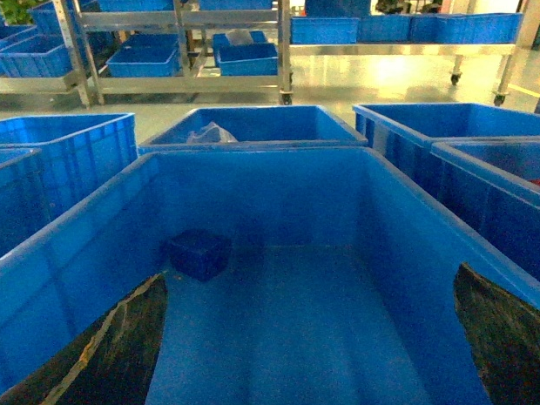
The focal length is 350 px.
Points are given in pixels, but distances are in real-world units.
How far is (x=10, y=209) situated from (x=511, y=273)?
0.552m

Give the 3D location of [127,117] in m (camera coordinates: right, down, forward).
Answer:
(-0.363, -0.219, 0.908)

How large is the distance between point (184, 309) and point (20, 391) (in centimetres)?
37.7

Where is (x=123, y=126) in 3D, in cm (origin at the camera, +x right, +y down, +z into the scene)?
(-36.1, -18.7, 87.5)

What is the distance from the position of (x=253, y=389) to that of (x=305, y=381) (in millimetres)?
49

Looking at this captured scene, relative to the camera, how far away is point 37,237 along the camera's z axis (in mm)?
258

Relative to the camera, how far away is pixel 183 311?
1.380 feet

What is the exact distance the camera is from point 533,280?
0.191 metres

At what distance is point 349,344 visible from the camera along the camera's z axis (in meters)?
0.365

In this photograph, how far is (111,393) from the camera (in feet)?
0.238

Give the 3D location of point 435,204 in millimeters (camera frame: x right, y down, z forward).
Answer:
(143, 1, 298)

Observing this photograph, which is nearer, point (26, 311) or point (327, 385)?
point (26, 311)

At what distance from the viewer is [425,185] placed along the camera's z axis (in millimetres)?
545

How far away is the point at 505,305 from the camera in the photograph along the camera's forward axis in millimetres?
78

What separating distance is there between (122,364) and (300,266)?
427 millimetres

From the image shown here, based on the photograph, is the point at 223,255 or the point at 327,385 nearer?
the point at 327,385

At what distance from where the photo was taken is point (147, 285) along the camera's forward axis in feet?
0.301

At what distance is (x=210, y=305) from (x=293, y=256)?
0.146 metres

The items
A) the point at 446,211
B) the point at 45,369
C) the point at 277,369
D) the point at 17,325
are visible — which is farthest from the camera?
the point at 277,369

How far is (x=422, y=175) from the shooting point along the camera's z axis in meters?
0.552

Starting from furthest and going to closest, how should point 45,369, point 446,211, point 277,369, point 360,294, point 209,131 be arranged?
point 209,131, point 360,294, point 277,369, point 446,211, point 45,369

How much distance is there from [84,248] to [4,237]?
234 mm
